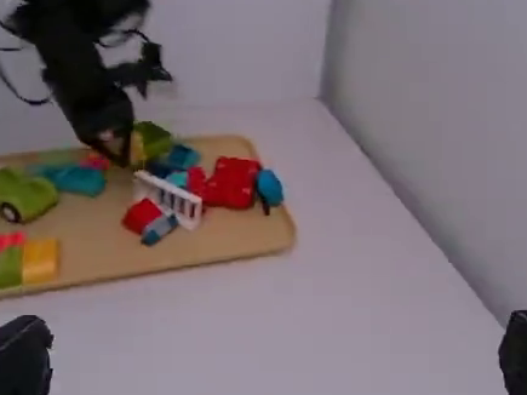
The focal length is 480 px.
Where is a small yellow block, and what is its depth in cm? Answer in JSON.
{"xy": [40, 253], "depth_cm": 49.3}
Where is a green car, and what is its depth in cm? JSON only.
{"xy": [22, 196], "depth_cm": 56.1}
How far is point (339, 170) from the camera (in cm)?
71.3
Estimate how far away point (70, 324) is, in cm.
44.9
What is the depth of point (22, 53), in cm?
73.3
